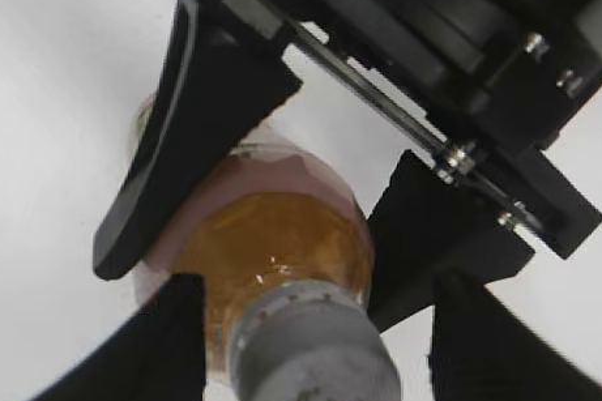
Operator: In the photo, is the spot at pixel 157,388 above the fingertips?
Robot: No.
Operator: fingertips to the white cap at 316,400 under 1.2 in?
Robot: Yes.
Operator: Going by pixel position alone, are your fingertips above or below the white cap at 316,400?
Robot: Above.
